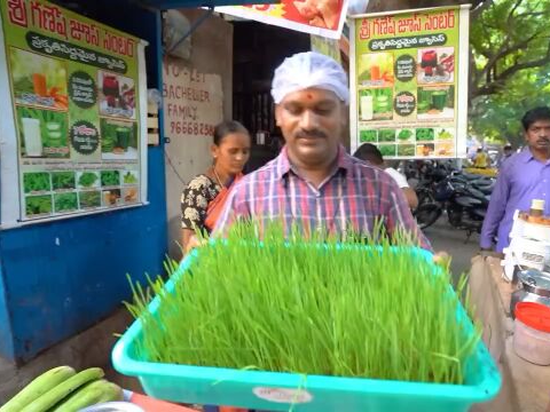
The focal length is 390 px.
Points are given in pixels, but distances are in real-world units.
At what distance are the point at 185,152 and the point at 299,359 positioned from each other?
10.4 feet

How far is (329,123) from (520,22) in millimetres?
9601

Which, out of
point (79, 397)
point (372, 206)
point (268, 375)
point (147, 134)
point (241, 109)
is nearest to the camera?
point (268, 375)

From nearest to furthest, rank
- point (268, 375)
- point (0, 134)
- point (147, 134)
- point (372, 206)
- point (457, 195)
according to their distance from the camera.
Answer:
1. point (268, 375)
2. point (372, 206)
3. point (0, 134)
4. point (147, 134)
5. point (457, 195)

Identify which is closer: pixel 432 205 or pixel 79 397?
pixel 79 397

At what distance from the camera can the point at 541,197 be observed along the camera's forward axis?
257cm

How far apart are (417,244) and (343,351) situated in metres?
0.58

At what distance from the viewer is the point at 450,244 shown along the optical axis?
6124mm

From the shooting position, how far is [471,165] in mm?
13932

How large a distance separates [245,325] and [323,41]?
10.3ft

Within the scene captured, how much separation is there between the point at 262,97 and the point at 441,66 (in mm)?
3158

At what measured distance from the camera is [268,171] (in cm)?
143

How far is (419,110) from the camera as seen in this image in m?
2.50

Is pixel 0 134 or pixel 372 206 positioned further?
pixel 0 134

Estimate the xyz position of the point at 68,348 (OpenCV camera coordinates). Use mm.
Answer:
(-1264, 878, 2489)

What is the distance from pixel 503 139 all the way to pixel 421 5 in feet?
112

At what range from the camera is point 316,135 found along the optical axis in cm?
121

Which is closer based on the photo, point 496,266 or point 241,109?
point 496,266

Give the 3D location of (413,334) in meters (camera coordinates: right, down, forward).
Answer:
(0.22, 0.20, 0.59)

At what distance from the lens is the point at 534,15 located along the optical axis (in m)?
7.93

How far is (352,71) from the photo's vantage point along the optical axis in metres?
2.60

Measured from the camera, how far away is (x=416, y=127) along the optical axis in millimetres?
2518

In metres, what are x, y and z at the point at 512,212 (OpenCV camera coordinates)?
(1.75, 0.05, 2.69)
